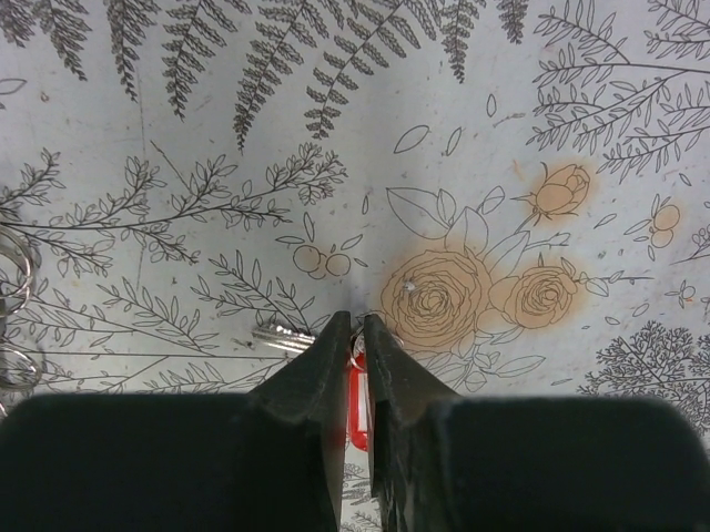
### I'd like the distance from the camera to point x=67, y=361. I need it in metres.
0.144 m.

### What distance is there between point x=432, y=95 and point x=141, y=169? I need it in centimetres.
8.7 cm.

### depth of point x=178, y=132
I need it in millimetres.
121 mm.

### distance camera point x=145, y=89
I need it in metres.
0.116 m.

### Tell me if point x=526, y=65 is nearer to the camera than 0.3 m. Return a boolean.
True

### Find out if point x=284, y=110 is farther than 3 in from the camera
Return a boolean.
True

